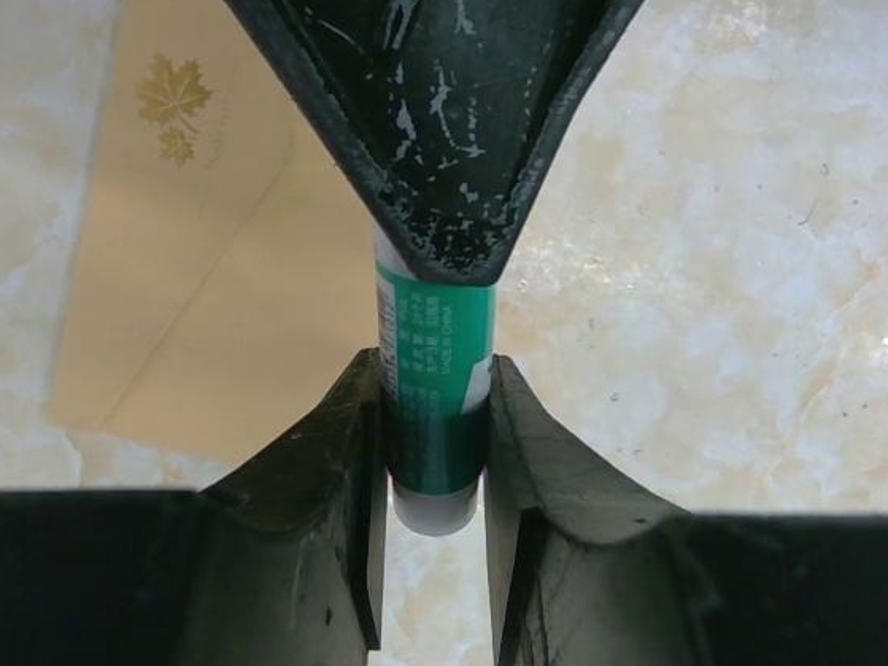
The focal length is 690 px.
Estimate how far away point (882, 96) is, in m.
0.22
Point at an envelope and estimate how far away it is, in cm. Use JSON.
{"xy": [220, 320], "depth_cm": 22.9}
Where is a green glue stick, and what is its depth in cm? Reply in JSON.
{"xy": [436, 317], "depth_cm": 10.2}
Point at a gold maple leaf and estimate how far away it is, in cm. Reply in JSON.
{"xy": [169, 92], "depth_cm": 21.3}
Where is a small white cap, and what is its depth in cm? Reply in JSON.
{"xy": [436, 514], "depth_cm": 12.7}
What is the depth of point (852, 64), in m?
0.22
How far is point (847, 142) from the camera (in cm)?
22.4
